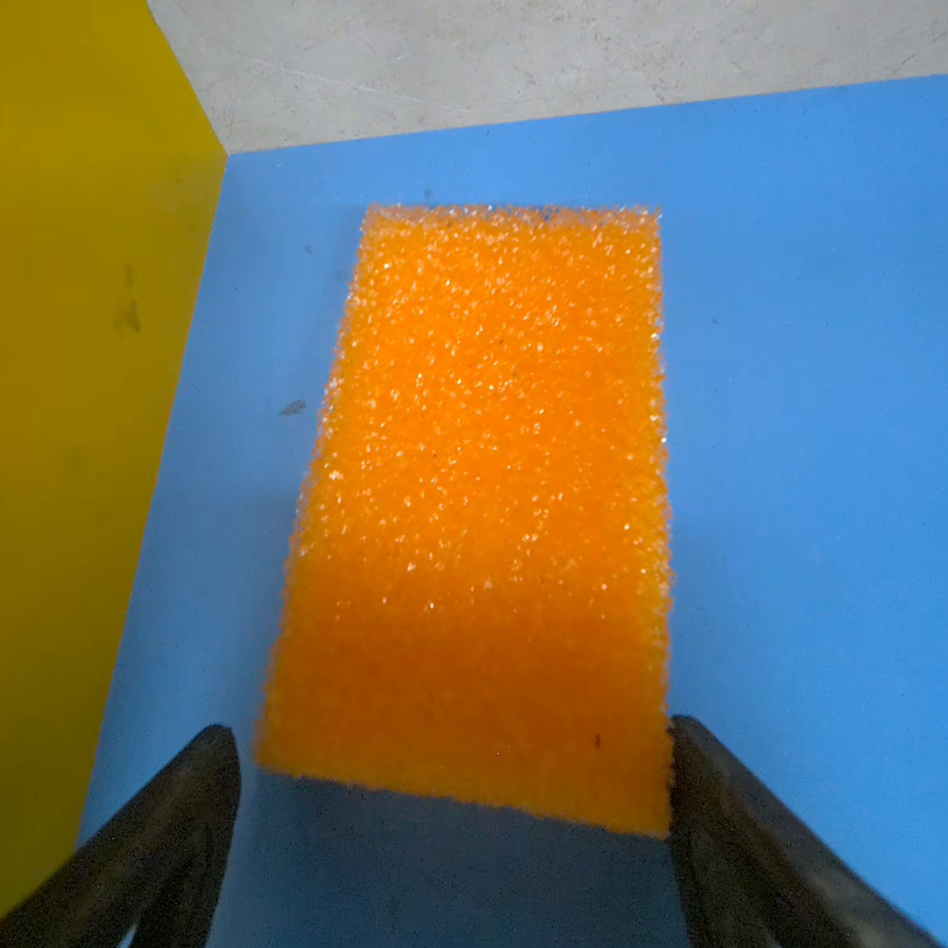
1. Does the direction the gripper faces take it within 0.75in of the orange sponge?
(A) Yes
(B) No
B
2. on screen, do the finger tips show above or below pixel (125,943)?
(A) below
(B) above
B
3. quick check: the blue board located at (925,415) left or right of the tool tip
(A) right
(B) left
A
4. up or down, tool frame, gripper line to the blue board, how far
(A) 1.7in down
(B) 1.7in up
B
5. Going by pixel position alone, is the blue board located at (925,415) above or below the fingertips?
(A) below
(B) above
B
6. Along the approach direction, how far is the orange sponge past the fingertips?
1.1in
